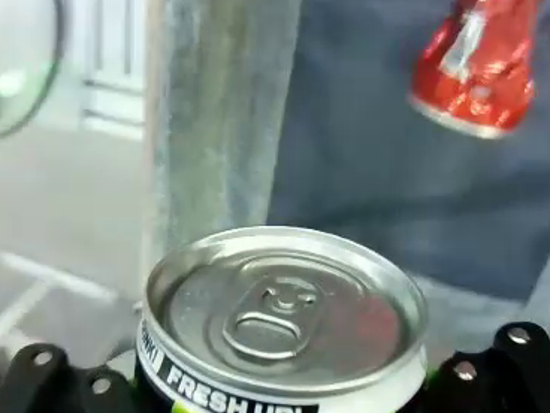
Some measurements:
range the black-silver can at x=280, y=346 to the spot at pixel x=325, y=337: 0.009 m.
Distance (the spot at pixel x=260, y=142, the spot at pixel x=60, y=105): 0.284 m.
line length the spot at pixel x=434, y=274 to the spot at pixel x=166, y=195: 0.156 m.
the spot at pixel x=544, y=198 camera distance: 0.257 m.
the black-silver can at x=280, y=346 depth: 0.101 m.
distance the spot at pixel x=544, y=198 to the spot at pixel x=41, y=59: 0.414 m.
